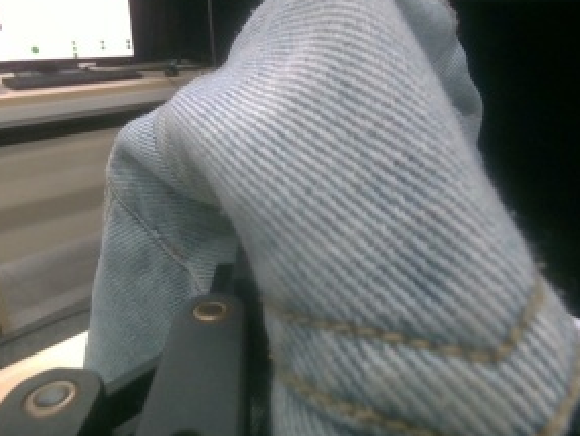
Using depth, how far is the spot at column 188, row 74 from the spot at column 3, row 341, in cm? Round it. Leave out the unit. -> 112
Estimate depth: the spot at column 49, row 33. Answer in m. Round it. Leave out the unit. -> 1.36
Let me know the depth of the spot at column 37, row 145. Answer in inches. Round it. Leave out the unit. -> 51
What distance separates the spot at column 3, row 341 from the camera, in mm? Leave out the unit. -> 1381
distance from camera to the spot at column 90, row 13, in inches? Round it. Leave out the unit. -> 56
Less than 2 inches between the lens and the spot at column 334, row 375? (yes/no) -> no
